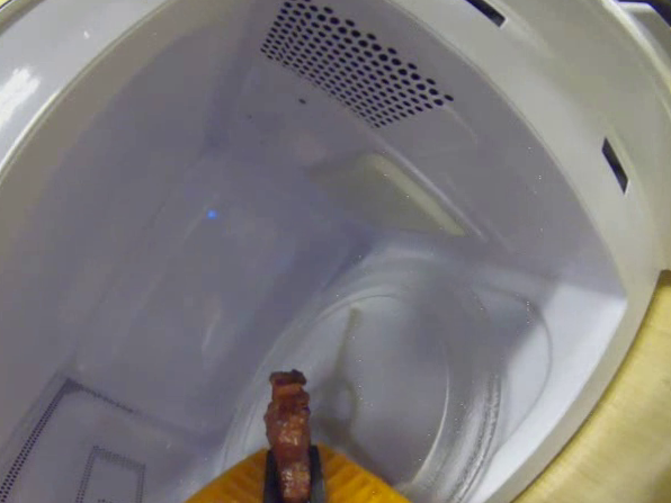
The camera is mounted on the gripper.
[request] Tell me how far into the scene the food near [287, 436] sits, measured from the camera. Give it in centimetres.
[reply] 11.7 cm
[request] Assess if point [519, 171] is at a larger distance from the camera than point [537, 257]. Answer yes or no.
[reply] No
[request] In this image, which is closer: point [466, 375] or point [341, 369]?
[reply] Point [466, 375]
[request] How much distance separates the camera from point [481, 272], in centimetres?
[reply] 19.9 cm
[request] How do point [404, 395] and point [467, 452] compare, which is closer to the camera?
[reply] Point [467, 452]
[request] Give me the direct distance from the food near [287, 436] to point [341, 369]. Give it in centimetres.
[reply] 12.9 cm
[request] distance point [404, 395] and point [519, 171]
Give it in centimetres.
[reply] 14.5 cm
